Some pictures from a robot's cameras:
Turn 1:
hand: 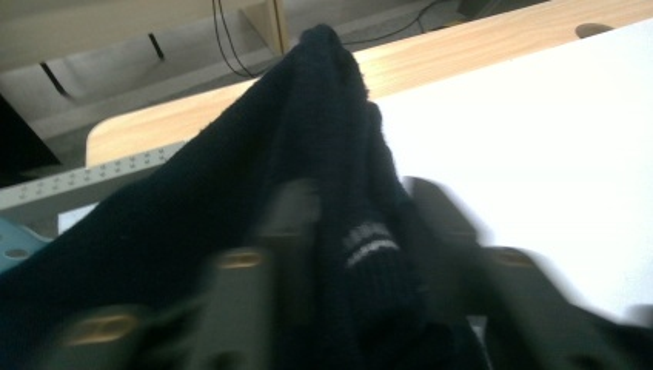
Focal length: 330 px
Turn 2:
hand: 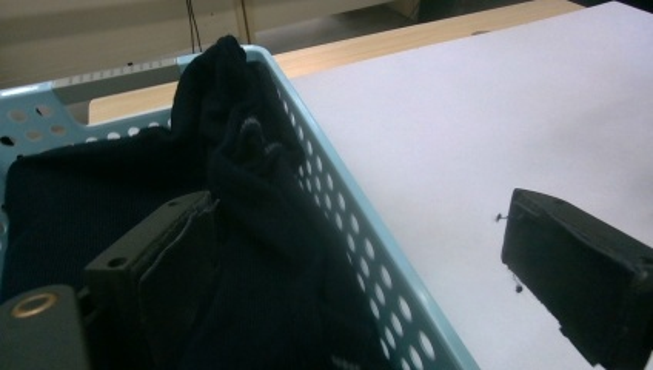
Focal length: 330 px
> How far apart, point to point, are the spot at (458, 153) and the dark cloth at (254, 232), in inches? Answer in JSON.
{"answer_in": 7.9}
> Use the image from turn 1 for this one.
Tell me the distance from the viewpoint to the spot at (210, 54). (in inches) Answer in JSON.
{"answer_in": 58.3}
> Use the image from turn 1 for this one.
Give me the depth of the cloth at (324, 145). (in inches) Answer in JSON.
{"answer_in": 3.9}
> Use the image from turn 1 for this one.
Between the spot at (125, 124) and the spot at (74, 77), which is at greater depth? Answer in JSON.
{"answer": "spot at (74, 77)"}
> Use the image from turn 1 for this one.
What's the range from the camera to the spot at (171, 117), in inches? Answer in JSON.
{"answer_in": 12.4}
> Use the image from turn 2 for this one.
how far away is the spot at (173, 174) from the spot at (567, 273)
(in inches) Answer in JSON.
{"answer_in": 9.0}
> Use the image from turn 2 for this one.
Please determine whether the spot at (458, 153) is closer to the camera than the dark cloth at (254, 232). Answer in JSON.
{"answer": false}
